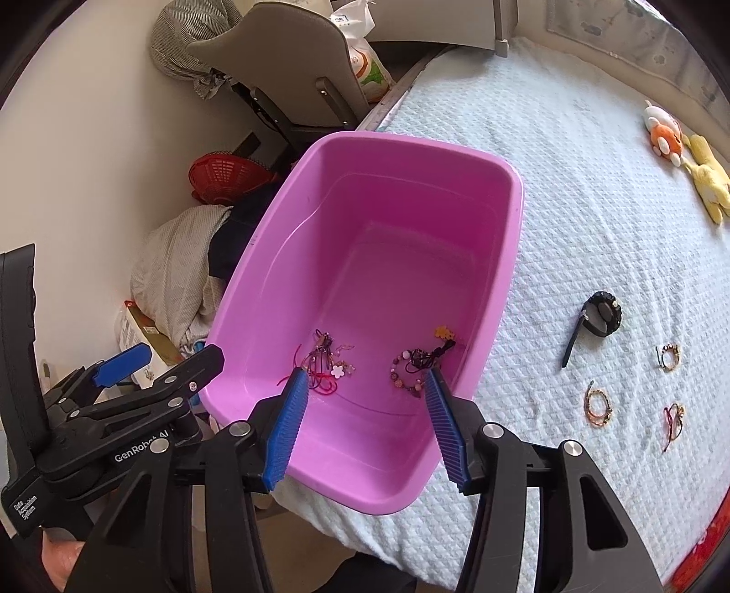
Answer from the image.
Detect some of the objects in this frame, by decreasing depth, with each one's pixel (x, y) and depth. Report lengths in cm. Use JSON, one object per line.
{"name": "red plastic basket", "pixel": [221, 178], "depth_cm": 79.1}
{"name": "striped cloth", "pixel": [171, 284], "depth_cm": 74.5}
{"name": "pink plastic tub", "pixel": [376, 242], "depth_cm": 44.9}
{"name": "beaded bracelet", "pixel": [416, 360], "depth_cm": 38.4}

